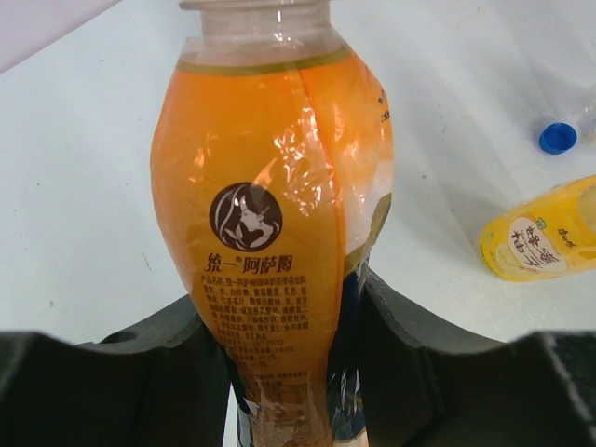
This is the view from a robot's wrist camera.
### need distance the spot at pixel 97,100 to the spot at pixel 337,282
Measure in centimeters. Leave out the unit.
55.3

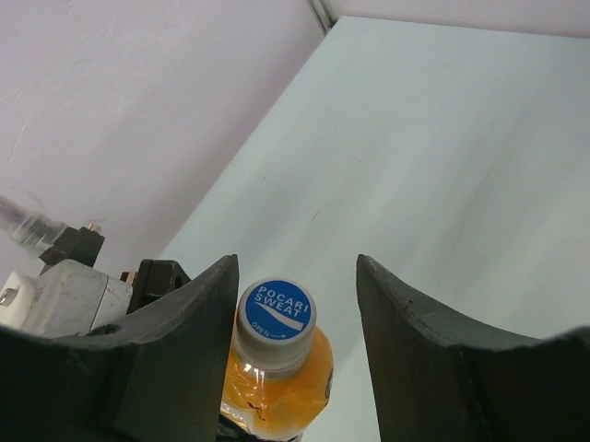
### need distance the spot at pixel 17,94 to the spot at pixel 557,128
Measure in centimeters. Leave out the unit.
70.9

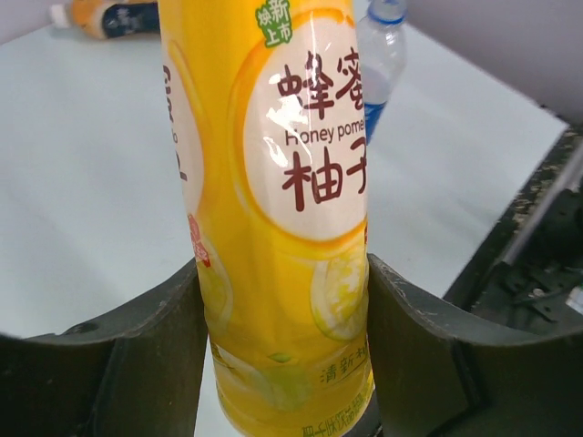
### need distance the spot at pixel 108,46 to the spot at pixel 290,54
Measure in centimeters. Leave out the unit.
60.1

